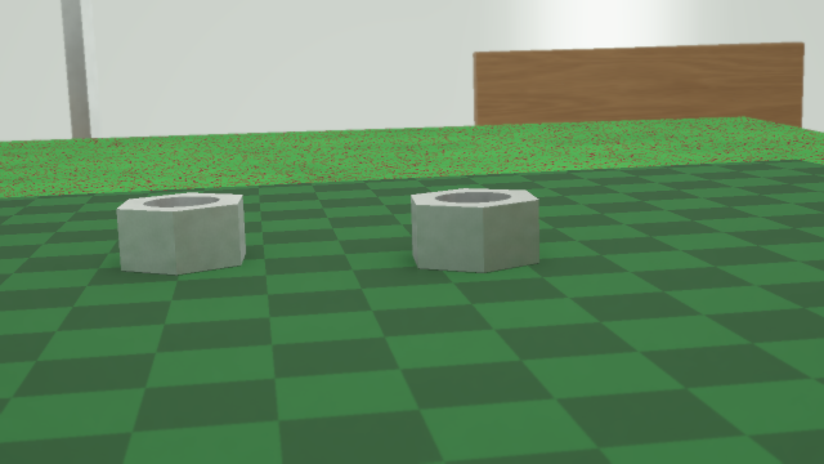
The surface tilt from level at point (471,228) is 90°.
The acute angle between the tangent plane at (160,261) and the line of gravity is 0°.
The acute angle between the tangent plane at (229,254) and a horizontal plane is 90°.
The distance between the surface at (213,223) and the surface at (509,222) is 4 in.
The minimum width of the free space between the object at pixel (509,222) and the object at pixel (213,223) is 2 in.
